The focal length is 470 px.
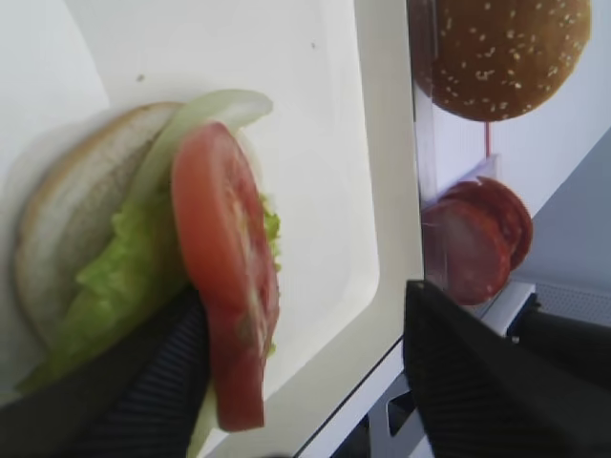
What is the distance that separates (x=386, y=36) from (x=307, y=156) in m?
0.072

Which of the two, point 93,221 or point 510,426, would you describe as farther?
point 93,221

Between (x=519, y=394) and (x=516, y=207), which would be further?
(x=516, y=207)

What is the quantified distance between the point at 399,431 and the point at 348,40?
36.8 cm

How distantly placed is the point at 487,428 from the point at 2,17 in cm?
13.8

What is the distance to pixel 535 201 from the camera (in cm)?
53.9

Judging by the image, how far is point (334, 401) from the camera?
0.214 m

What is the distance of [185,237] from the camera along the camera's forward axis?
4.04 inches

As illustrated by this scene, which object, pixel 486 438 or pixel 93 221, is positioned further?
pixel 93 221

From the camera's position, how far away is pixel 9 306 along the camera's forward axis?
124 millimetres

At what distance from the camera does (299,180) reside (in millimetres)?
211

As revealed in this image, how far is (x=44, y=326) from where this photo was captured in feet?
0.393

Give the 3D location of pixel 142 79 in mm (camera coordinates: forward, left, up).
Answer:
(147, 51, 40)

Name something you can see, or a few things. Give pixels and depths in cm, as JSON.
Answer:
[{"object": "red tomato slice", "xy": [224, 276], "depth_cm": 10.6}]

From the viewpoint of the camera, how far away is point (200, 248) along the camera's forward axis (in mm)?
103

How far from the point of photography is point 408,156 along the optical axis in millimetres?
246

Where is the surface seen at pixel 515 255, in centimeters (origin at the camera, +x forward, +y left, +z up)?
(27.9, -12.3, -2.9)

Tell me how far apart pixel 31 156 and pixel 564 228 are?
2.093 metres
